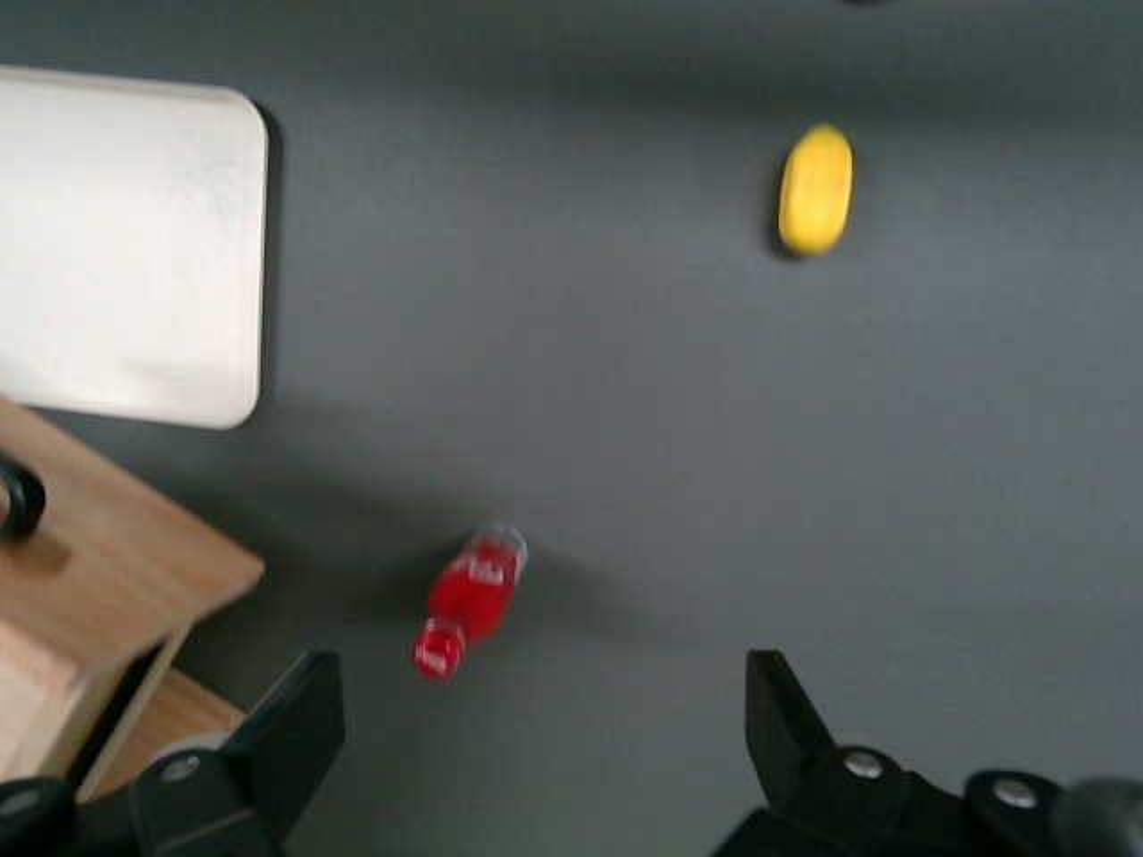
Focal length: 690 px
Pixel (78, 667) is 31 cm above the work surface.
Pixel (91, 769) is 23 cm above the work surface.
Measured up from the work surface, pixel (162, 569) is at 23 cm.
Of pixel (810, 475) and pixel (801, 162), pixel (801, 162) is higher.
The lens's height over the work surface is 57 cm.
